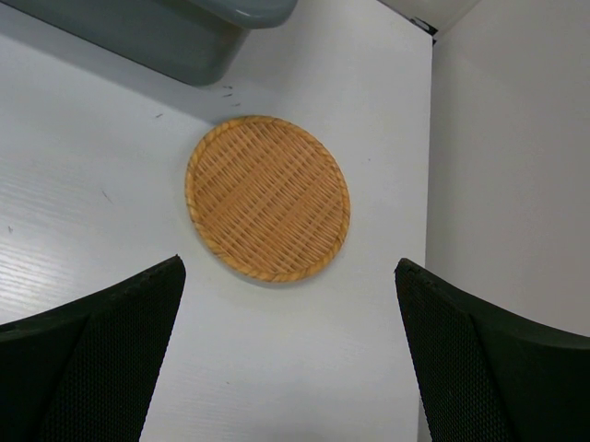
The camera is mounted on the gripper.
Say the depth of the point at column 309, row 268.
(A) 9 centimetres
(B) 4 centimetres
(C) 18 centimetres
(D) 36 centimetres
(D)
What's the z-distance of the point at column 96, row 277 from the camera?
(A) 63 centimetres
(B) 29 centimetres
(B)
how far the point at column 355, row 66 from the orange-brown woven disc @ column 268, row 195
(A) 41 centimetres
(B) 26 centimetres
(B)
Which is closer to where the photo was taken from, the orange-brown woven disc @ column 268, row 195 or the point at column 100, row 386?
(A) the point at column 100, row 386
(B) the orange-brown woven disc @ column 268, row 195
(A)
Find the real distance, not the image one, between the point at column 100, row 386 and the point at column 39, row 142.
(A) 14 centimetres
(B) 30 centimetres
(B)
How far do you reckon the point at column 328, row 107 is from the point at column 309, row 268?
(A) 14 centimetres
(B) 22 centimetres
(B)
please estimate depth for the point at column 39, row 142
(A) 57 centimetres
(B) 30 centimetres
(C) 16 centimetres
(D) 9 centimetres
(B)
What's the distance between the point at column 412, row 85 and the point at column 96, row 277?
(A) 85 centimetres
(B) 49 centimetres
(B)
